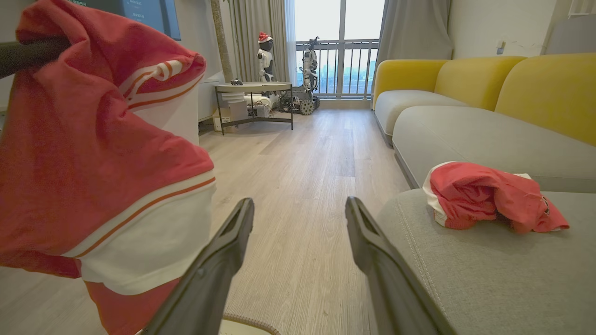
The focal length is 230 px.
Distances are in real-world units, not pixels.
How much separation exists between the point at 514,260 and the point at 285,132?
2165mm

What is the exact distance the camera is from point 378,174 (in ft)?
4.655

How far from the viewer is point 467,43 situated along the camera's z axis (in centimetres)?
246.6

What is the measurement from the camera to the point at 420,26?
2950 mm

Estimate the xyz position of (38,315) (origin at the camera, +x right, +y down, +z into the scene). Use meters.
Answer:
(-0.741, 0.420, 0.626)

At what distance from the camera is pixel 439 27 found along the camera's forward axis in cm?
286.2

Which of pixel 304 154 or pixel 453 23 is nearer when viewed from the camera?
pixel 304 154

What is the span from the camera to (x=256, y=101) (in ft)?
9.853

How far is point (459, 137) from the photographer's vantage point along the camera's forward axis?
873 mm

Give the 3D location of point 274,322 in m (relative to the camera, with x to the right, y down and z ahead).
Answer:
(-0.061, 0.401, 0.603)

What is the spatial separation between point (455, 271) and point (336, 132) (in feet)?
6.872

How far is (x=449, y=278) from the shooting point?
0.301 metres

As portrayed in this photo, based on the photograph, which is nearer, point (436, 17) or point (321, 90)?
point (436, 17)

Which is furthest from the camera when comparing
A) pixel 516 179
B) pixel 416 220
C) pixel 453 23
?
pixel 453 23

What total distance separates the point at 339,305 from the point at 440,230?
402 mm

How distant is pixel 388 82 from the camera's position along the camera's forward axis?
2675 mm

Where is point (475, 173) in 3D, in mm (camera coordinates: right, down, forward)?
(262, 8, 340)

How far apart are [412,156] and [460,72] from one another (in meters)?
1.345

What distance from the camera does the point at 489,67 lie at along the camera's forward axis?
1.543 m

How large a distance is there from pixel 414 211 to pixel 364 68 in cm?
366.1

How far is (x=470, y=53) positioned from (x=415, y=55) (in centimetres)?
76.7

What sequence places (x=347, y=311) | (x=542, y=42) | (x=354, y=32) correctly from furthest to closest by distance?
1. (x=354, y=32)
2. (x=542, y=42)
3. (x=347, y=311)

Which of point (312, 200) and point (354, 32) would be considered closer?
point (312, 200)
